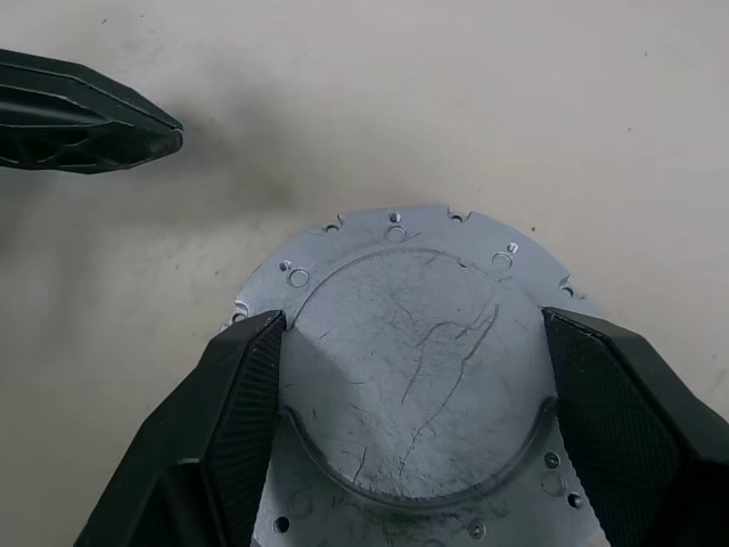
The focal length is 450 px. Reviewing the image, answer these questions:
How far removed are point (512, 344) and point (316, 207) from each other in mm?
98

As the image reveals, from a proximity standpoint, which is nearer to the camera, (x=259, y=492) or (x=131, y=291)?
(x=259, y=492)

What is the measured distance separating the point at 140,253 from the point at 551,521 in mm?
150

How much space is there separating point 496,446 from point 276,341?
0.158 feet

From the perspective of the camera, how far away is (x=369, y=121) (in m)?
0.194

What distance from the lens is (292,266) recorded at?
0.357 ft

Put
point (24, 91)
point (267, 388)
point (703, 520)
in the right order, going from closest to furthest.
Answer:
point (703, 520) < point (267, 388) < point (24, 91)

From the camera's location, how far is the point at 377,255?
10.6 cm

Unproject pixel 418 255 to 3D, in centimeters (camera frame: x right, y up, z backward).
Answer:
(1.4, 0.4, -10.5)

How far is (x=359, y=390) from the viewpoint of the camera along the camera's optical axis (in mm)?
92

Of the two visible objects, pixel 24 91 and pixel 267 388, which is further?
pixel 24 91

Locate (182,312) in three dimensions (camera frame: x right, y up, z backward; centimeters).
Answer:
(-5.9, -1.3, -15.0)

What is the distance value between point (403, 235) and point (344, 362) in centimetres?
3.5

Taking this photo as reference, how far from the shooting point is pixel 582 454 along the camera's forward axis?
7.8 cm

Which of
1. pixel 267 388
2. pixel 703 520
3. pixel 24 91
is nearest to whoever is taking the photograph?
pixel 703 520

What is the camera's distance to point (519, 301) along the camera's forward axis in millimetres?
100

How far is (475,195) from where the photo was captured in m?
0.170

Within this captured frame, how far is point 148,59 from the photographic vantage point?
0.228m

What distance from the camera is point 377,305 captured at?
100 mm

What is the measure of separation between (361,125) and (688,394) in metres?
0.159

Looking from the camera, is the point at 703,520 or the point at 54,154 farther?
the point at 54,154

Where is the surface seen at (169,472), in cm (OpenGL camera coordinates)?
(-2.4, -2.5, -5.6)

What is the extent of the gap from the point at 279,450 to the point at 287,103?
16.2cm
